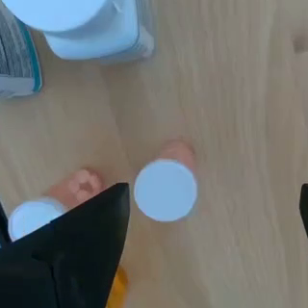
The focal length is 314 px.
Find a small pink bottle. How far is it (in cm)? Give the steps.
Pixel: (165, 190)
Edge pixels: (150, 163), (194, 205)
Size in the image = sqrt((194 - 150)**2 + (205 - 163)**2) = 61 px
Physical size ~ 2.5 cm
Distance = focal length * physical size / size in the image = 314 * 2.5 / 61 = 12.9 cm
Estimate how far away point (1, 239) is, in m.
0.25
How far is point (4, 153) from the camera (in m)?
0.19
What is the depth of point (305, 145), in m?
0.19
